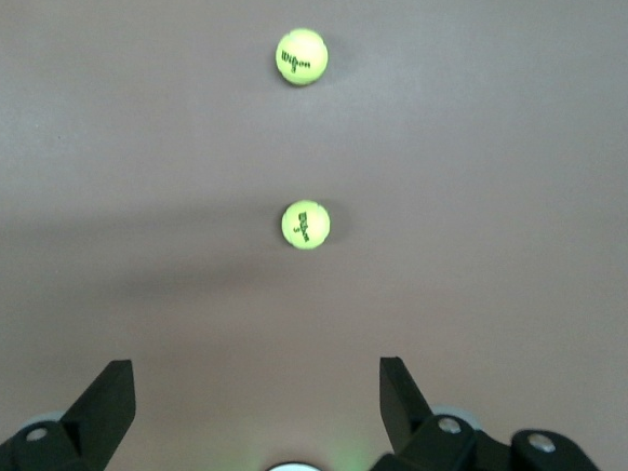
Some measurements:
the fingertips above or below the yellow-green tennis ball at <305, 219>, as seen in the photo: Below.
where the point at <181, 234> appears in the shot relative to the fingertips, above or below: Above.
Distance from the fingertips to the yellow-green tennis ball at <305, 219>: 17 inches.
